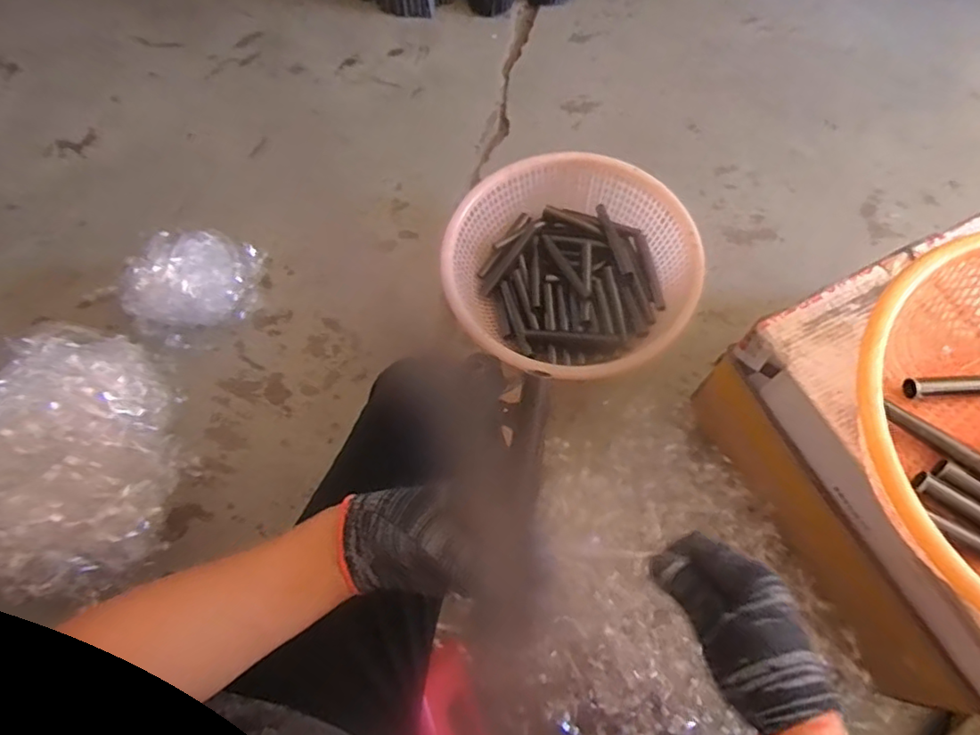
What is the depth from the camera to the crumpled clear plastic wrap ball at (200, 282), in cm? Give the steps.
Edges: (119, 288), (259, 288)
Physical size parallel to the image plane ≈ 23.5 cm
Size in pixels = 259 - 119 = 140 px
Focal length ≈ 580 px
Distance = focal length * physical size / size in pixels = 580 * 23.5 / 140 = 97.4 cm
